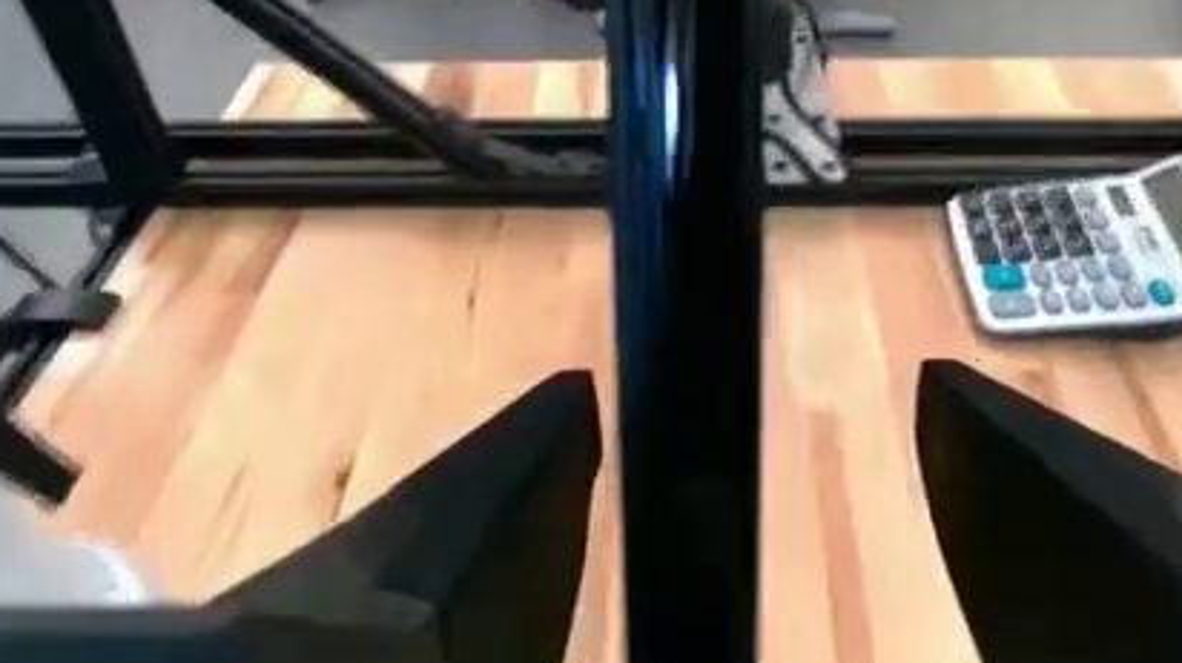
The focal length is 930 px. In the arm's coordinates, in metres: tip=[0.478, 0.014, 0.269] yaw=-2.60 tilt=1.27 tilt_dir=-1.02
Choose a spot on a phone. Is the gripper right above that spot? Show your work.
Phone: pixel (684, 173)
Going straight down, the gripper lands at: (761, 419)
Gap right in the picture ≈ -0.009 m
Gap up in the picture ≈ -0.007 m, after correcting for the viewing angle (in raw pixels, the point is above the landing spot)
Picture right, in the arm's axes = (cos(yaw), sin(yaw)) = (cos(-2.60), sin(-2.60)) = (-0.857, -0.516)
Picture up, in the arm's axes = (-sin(yaw), cos(yaw)) = (0.516, -0.857)
Move = gap right · picture right + gap up · picture up = -0.009 · (-0.857, -0.516) + (-0.007) · (0.516, -0.857) = (0.004, 0.011) m
New position = tip + move = (0.478, 0.014) + (0.004, 0.011) = (0.482, 0.025) m
Distance to move = √(0.004² + 0.011²) = 0.012 m
Lined up (within 0.02 m)? 0.012 < 0.02, so yes
